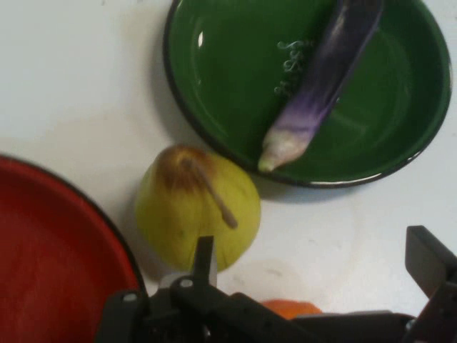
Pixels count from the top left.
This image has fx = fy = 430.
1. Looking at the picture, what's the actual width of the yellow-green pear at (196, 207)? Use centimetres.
7.4 centimetres
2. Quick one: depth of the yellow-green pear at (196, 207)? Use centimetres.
22.4 centimetres
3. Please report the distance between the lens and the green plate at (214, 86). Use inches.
13.4 inches
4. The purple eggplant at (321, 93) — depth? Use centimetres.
31.2 centimetres
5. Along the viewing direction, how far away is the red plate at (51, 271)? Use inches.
10.9 inches
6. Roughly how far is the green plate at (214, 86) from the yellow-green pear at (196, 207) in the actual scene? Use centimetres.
14.4 centimetres
